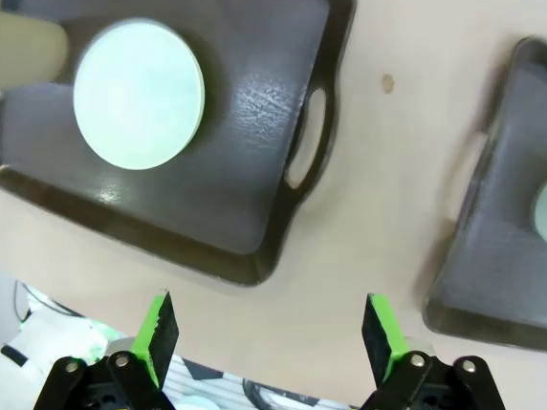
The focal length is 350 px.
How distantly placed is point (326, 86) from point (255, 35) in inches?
2.94

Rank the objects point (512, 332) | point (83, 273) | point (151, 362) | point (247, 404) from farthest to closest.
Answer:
point (247, 404), point (83, 273), point (512, 332), point (151, 362)

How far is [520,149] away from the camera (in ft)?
0.83

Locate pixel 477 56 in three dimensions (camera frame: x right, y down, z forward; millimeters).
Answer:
(174, -126, 241)

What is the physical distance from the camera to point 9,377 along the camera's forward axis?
383 millimetres

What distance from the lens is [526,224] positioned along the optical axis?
0.27m

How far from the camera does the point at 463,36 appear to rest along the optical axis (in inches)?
9.39

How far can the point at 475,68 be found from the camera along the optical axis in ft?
0.80

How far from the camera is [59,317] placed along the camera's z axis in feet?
1.76

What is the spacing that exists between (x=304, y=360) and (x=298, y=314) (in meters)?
0.07

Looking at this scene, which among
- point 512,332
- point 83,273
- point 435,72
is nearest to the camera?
point 435,72

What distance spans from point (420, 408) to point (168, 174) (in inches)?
11.14

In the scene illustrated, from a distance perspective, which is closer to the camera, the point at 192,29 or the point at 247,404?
the point at 192,29

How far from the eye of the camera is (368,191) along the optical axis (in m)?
0.29

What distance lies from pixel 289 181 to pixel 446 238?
156 mm

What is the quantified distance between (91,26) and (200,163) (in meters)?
0.18

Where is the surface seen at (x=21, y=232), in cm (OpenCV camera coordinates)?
(-33.6, 3.6, 37.8)

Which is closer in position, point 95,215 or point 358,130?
point 358,130

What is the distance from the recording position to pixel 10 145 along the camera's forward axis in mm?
335

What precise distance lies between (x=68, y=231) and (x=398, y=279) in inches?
14.48

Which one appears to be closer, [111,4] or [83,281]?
[111,4]

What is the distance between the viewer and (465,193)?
0.28 m

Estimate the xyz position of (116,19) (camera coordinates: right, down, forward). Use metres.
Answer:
(-0.147, -0.176, 0.272)
